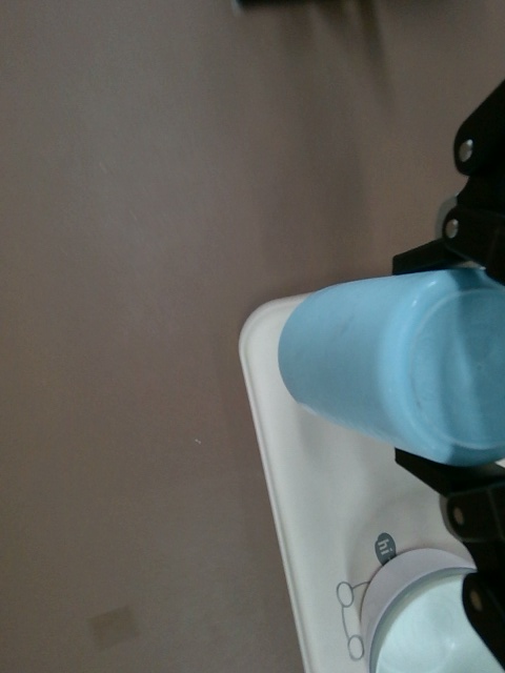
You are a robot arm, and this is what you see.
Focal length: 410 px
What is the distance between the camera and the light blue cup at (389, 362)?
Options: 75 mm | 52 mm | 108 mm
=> 108 mm
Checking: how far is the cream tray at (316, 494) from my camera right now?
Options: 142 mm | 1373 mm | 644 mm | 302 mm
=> 302 mm
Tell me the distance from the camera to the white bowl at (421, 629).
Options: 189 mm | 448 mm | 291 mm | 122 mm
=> 291 mm
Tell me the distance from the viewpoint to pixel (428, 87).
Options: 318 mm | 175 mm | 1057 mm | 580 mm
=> 318 mm
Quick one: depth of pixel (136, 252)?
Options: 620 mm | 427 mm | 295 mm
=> 295 mm
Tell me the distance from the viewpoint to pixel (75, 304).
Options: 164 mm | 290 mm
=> 290 mm
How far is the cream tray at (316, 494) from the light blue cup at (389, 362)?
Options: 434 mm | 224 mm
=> 224 mm
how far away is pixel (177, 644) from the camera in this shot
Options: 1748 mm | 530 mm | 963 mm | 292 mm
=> 292 mm
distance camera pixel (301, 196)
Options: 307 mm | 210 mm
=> 307 mm
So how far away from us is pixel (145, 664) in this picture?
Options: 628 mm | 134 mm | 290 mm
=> 290 mm
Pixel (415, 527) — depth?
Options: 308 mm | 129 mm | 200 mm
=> 308 mm
